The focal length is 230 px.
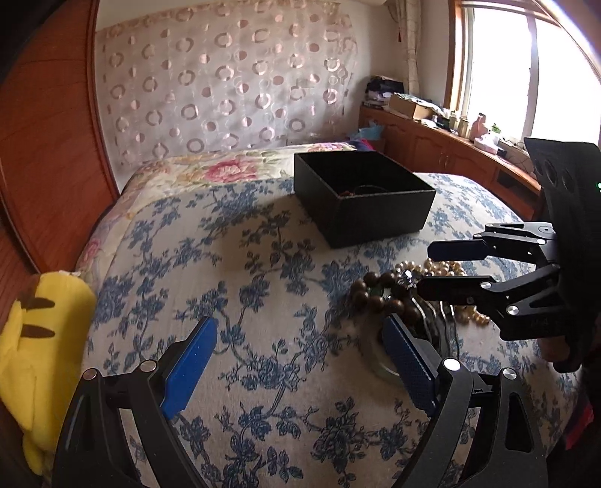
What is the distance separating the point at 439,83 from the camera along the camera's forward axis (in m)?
1.308

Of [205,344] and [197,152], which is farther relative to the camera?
[197,152]

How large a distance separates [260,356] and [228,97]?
204.8cm

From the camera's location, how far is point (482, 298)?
0.341ft

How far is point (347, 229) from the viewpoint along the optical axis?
0.694 ft

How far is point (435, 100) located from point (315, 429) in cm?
232.6

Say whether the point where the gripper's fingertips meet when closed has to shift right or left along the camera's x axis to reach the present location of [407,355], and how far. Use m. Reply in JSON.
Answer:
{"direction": "right", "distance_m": 0.045}

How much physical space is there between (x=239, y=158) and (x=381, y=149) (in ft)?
4.123

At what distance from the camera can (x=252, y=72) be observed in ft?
4.741

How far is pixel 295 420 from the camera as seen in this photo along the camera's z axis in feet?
0.372

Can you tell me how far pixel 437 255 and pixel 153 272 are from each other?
0.266 meters

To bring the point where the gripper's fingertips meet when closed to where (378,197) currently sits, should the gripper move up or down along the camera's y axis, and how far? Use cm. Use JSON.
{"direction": "up", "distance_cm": 8.7}

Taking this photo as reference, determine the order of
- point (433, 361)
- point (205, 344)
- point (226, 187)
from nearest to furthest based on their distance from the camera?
point (433, 361)
point (205, 344)
point (226, 187)

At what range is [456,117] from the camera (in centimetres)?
125.2

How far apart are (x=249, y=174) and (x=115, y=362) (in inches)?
40.50

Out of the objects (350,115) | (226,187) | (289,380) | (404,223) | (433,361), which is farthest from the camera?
(350,115)

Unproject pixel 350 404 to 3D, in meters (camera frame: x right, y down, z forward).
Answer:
(0.031, 0.093, 0.120)

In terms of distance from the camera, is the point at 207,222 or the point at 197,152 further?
the point at 197,152

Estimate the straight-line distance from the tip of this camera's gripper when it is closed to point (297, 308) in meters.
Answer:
0.046

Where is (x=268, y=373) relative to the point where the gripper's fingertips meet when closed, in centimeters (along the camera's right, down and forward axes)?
(-2.1, 4.2, 0.6)

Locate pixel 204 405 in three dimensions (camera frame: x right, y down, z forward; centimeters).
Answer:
(-6.1, 9.6, 11.5)

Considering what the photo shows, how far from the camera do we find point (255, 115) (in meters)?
1.723

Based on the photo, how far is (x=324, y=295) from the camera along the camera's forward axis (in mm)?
186

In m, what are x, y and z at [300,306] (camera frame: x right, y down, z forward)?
(0.000, 0.039, 0.177)

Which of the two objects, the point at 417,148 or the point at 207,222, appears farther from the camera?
the point at 417,148

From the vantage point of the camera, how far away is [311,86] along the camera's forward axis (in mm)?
1654

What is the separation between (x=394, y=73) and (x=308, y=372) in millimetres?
2572
